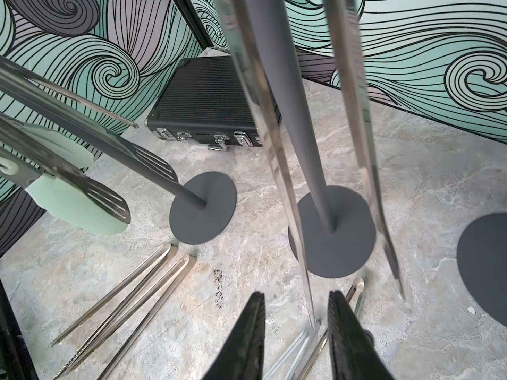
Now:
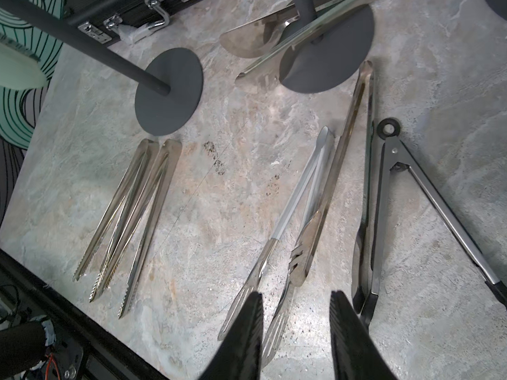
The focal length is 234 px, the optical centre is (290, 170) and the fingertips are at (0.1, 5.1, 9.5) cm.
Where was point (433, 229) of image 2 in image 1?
out of view
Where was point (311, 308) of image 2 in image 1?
out of view
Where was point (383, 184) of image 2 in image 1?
out of view
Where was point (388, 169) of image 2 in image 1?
out of view
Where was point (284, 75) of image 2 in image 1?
[296, 246]
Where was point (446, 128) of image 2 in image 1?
[409, 366]
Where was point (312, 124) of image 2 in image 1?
[305, 301]
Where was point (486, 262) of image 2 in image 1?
out of view
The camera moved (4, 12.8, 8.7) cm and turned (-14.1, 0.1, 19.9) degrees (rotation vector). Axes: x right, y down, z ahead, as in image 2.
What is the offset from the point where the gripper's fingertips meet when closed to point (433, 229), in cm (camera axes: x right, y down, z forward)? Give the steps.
Match in image 1: out of view, so can't triangulate
Depth ≈ 22.8 cm
Right of the camera ≈ 13.9 cm
Down from the camera ≈ 5.3 cm
Offset = (right, down, depth) - fingertips = (13.9, 5.3, 22.8) - (0.1, 5.1, 9.5) = (13.8, 0.2, 13.3) cm
Between the fingers? no
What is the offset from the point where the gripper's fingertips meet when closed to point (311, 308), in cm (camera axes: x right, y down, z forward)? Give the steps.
Match in image 1: out of view, so can't triangulate
Depth ≈ 25.2 cm
Right of the camera ≈ 2.2 cm
Down from the camera ≈ 13.8 cm
Offset = (right, down, depth) - fingertips = (2.2, 13.8, 25.2) - (0.1, 5.1, 9.5) = (2.1, 8.7, 15.7) cm
Between the fingers? no
